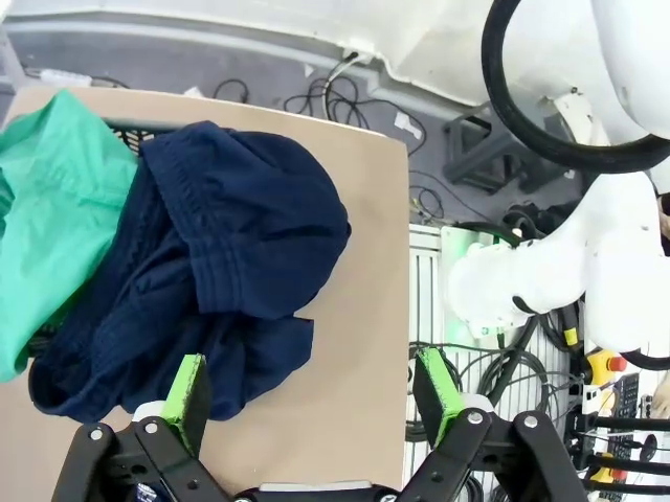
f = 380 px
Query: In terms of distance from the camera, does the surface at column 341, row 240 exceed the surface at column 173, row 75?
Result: no
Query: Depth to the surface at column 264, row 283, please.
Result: 27.9 cm
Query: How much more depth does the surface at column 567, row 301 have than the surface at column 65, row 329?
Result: 23.7 cm
